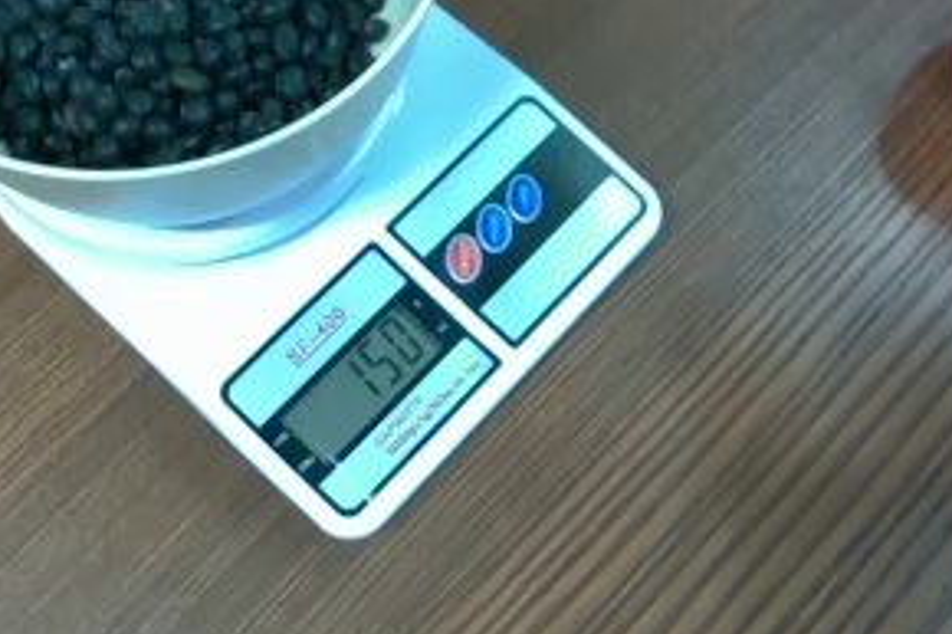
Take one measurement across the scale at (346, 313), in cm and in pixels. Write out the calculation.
True size ≈ 14.9 cm
Edges: (163, 372), (480, 44)
Apparent size = √((480 − 163)² + (372 − 44)²) = 456 px
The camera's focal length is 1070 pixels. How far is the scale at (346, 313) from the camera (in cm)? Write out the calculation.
Depth = focal length × true size / apparent size = 1070 × 14.9 / 456 = 35.0 cm
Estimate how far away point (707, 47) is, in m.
0.381
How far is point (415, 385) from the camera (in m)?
0.323
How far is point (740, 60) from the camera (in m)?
0.380
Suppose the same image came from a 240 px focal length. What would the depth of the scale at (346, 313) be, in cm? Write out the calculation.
Depth = focal length × true size / apparent size = 240 × 14.9 / 456 = 7.8 cm
